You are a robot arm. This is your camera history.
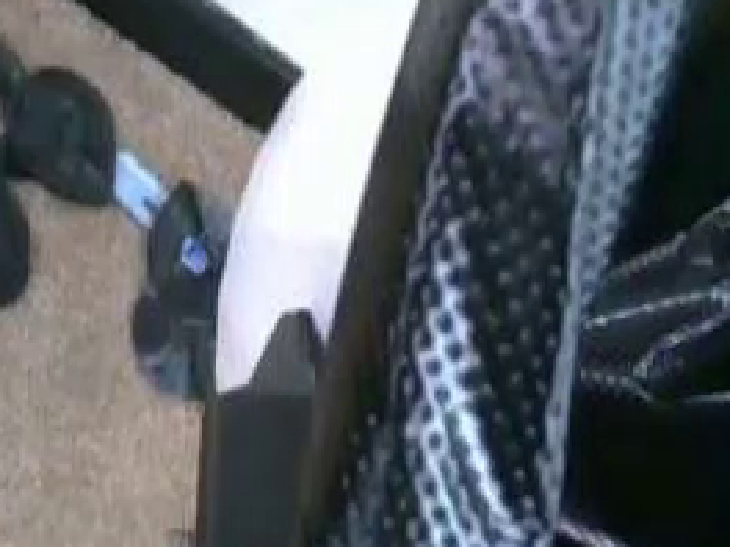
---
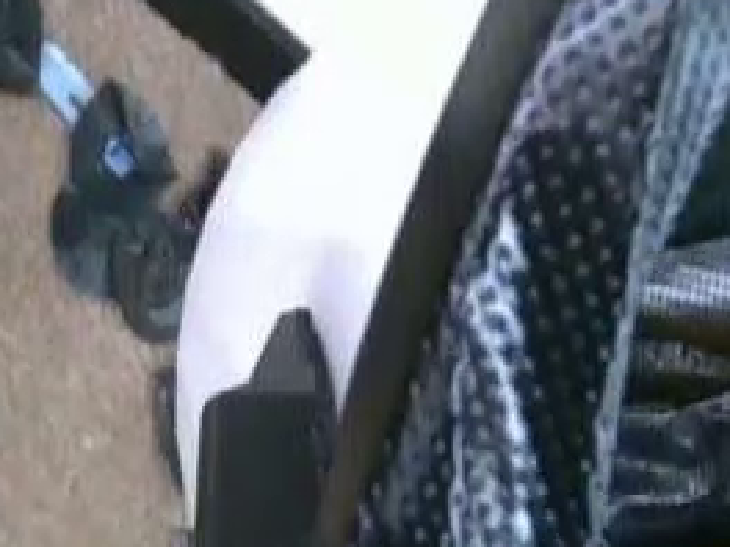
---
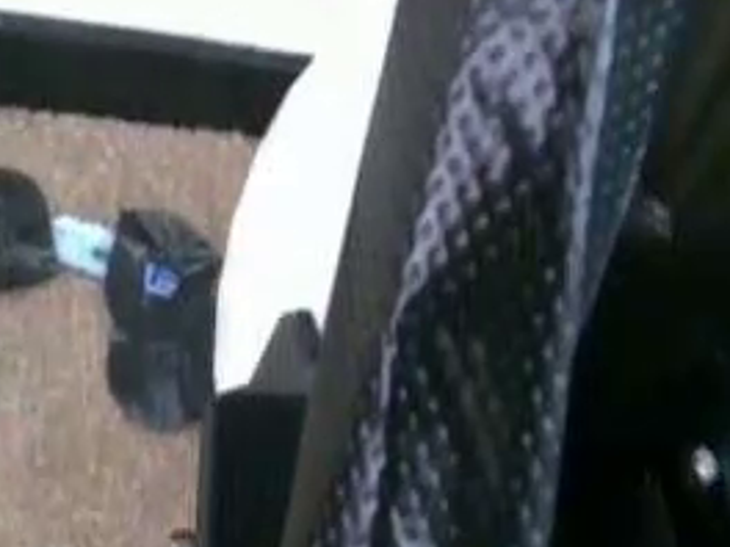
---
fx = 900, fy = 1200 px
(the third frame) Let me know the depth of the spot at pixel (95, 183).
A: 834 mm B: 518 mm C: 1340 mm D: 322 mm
B
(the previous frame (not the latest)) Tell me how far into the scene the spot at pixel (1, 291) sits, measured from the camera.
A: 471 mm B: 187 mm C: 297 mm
A
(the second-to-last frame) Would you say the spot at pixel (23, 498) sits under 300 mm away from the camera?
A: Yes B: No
B
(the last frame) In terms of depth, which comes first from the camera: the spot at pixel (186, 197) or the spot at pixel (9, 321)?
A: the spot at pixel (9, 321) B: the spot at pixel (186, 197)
A
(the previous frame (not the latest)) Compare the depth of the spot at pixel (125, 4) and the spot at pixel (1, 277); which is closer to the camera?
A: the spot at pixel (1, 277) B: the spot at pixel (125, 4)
A
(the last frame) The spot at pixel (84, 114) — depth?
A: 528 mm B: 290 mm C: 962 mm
A
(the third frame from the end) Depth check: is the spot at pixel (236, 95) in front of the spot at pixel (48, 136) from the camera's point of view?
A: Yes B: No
B
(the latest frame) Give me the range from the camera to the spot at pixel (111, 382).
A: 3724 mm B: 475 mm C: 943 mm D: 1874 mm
B
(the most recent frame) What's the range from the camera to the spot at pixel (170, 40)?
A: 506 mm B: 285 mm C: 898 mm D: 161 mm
A
